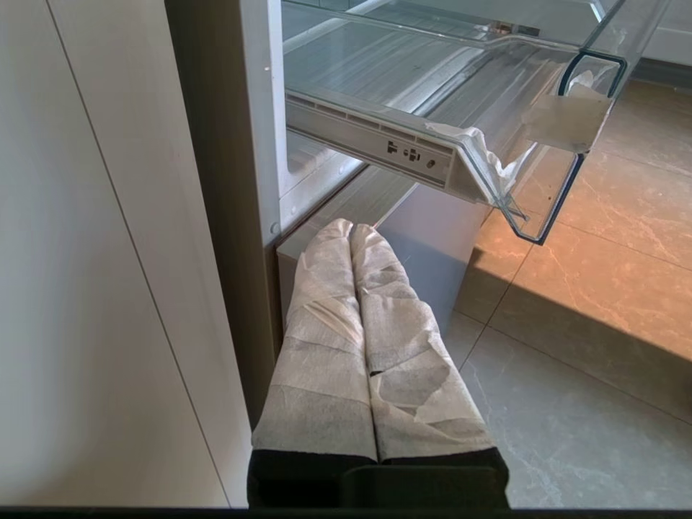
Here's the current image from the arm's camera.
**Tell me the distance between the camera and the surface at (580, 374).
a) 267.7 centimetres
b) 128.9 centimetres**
b)

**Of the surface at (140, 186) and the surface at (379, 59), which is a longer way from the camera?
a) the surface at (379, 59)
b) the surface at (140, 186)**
a)

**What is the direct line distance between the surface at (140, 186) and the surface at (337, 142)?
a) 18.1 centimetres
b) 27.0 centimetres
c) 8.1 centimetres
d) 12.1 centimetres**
a)

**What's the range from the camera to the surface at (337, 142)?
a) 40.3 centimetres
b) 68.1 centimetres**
a)

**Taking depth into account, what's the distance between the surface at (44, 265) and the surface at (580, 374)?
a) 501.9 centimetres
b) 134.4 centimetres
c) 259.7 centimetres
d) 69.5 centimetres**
b)

